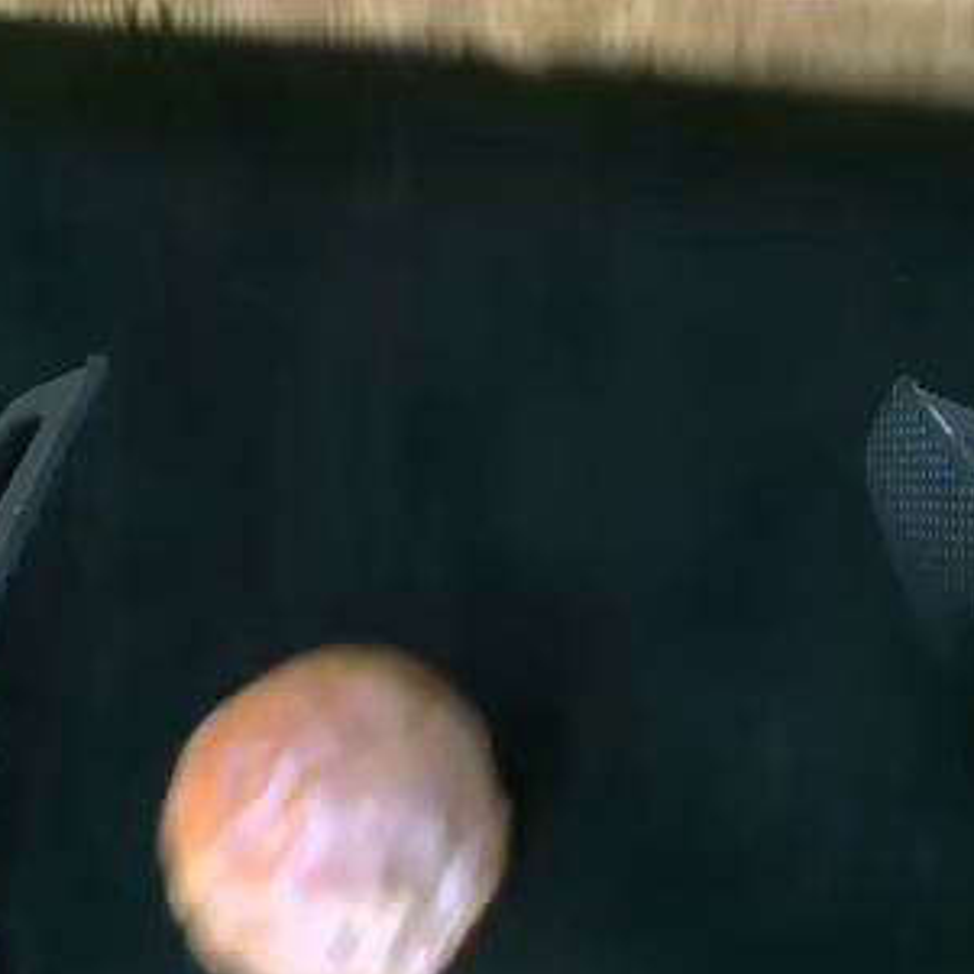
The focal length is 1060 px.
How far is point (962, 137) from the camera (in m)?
0.226
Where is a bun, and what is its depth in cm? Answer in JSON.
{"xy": [334, 833], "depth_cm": 20.8}
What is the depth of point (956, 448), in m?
0.110
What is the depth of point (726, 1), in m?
0.188
